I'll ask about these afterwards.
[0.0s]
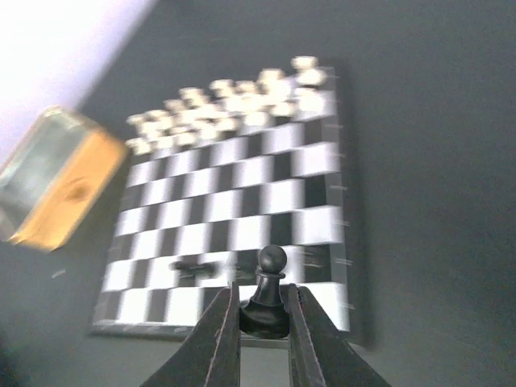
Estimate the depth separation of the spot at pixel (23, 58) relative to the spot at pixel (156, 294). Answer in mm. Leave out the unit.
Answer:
278
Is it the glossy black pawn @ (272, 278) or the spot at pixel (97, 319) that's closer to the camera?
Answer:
glossy black pawn @ (272, 278)
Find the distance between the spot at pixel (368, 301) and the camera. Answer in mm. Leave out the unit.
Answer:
232
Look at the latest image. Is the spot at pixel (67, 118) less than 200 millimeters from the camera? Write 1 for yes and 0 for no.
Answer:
0
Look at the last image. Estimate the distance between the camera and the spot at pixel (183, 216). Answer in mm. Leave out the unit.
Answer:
331
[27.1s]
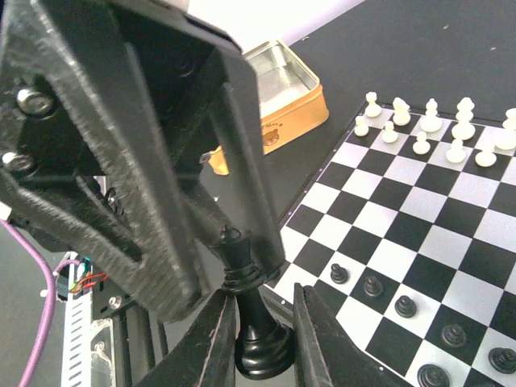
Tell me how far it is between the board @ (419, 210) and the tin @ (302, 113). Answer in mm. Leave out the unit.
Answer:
190
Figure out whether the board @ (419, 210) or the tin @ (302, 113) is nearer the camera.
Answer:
board
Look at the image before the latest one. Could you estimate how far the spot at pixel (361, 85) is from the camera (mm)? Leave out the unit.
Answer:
317
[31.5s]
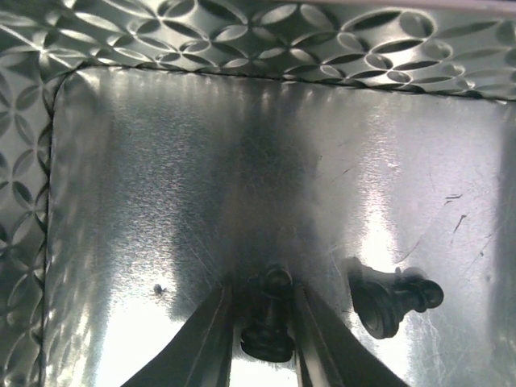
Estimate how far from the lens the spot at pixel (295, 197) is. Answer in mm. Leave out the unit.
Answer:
96
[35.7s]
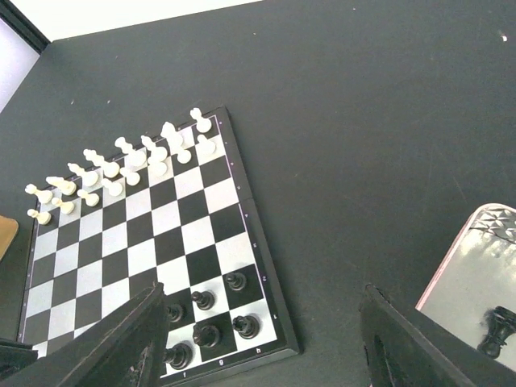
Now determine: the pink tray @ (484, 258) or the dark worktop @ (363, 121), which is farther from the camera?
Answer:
dark worktop
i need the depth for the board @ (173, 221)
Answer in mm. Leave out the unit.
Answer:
321
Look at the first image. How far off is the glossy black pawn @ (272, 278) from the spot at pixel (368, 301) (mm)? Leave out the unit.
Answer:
166
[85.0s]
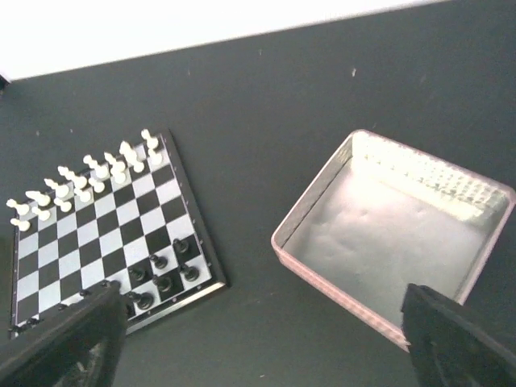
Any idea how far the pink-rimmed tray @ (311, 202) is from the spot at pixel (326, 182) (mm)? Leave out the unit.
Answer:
32
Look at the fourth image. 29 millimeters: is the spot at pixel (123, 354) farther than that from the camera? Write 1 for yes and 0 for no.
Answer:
1
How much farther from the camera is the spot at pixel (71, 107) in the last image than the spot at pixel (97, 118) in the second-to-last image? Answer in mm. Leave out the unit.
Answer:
151
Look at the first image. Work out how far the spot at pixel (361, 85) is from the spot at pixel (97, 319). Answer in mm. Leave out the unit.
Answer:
365
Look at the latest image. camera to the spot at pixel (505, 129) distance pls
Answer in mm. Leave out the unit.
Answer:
374
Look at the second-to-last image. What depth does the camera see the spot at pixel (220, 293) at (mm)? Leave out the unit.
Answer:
270
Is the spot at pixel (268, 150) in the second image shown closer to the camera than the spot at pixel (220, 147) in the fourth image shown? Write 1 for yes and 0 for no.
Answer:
0
